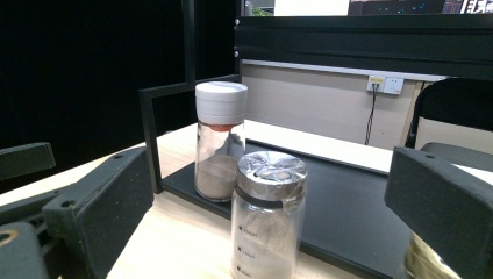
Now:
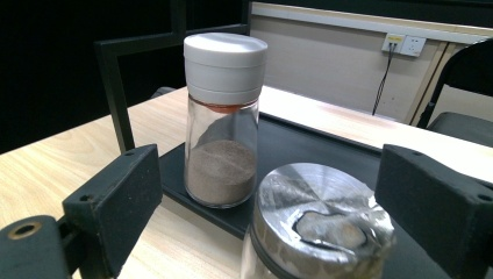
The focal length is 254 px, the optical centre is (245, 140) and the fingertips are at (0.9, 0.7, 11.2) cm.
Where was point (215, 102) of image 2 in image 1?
[215, 123]
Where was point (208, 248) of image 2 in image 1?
[212, 227]
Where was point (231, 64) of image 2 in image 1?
[224, 99]
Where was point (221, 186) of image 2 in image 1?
[220, 182]
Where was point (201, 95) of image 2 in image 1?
[206, 119]
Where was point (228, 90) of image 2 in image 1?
[222, 114]
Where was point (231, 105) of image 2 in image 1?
[226, 124]
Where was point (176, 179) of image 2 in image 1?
[189, 184]
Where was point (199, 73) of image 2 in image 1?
[204, 105]
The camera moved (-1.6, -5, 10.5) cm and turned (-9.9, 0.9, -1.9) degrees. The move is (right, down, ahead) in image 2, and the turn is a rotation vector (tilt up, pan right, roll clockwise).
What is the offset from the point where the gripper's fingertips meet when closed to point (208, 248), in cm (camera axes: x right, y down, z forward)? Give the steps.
In image 1: (212, 227)
Lens distortion: small
With the camera's turn undone = (212, 227) rotated by (9.9, -0.9, 1.9) degrees = (207, 179)
Parallax in y = 179 − 248 = -69 px
Pixels from centre = 179 − 140 = 39 px
Depth = (focal length × move down − pixels from centre × move ahead) ÷ parallax = (254 × (-5) − 39 × 10.5) ÷ (-69) = (-1270 − 409.5) ÷ (-69) = -1679.5 ÷ (-69) = 24.3 cm
Right of the camera = (x − centre x) × depth ÷ focal length = (208 − 245) × 24.3 ÷ 254 = -3.5 cm
Down from the camera = (y − centre y) × depth ÷ focal length = (248 − 140) × 24.3 ÷ 254 = 10.3 cm
Offset = (right, down, depth) − fingertips = (-3.5, 10.3, 24.3) − (0.9, 0.7, 11.2) = (-4.4, 9.6, 13.1) cm
Is that point where the fingertips would close? no
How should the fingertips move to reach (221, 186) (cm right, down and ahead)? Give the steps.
In image 1: (220, 182)
Lens distortion: small
With the camera's turn undone = (220, 182) rotated by (9.9, -0.9, 1.9) degrees = (216, 137)
Parallax in y = 137 − 186 = -49 px
Pixels from centre = 137 − 140 = -3 px
Depth = (focal length × move down − pixels from centre × move ahead) ÷ parallax = (254 × (-5) − (-3) × 10.5) ÷ (-49) = (-1270 − (-31.5)) ÷ (-49) = -1238.5 ÷ (-49) = 25.3 cm
Right of the camera = (x − centre x) × depth ÷ focal length = (221 − 245) × 25.3 ÷ 254 = -2.4 cm
Down from the camera = (y − centre y) × depth ÷ focal length = (186 − 140) × 25.3 ÷ 254 = 4.6 cm
Offset = (right, down, depth) − fingertips = (-2.4, 4.6, 25.3) − (0.9, 0.7, 11.2) = (-3.3, 3.9, 14.1) cm
Is that point where the fingertips would close? no
